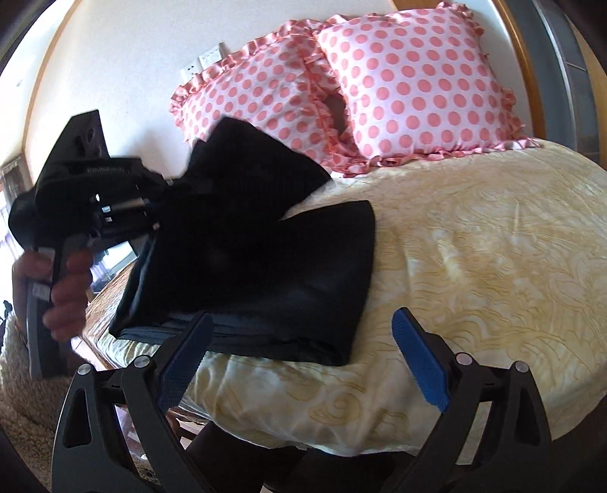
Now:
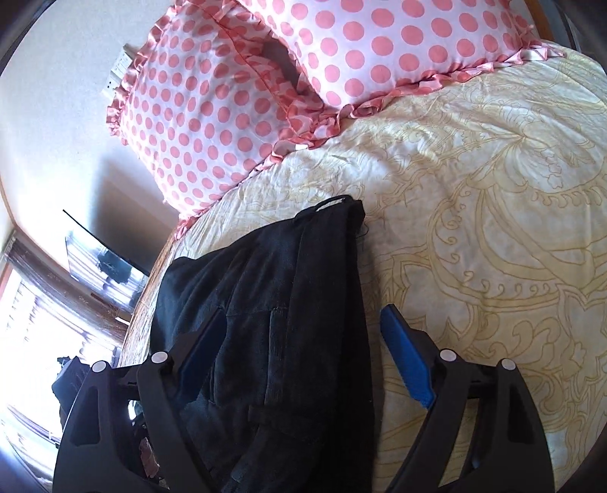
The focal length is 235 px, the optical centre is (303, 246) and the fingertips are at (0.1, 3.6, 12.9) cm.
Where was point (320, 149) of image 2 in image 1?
[352, 178]
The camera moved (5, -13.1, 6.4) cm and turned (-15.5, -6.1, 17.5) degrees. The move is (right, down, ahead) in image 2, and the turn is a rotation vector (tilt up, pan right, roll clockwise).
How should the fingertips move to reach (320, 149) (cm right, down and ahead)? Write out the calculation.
Same point in image 1: (352, 178)
Lens distortion: small
Without the rotation = (352, 178) rotated by (15.5, 6.1, -17.5) degrees = (350, 81)
Shift in y = 81 - 149 = -68 px
Pixels from centre = 81 - 246 = -165 px
Depth = (focal length * move down - pixels from centre * move ahead) / shift = (235 * (-13.1) - (-165) * 6.4) / (-68) = (-3078.5 - (-1056)) / (-68) = -2022.5 / (-68) = 29.7 cm
Right of the camera: about 2.4 cm
Down from the camera: about -13.1 cm
From the fingertips = (right, down, depth) - fingertips = (2.4, -13.1, 29.7) - (0.1, 3.6, 12.9) = (2.3, -16.7, 16.8) cm
Would the fingertips close on that exact spot? no
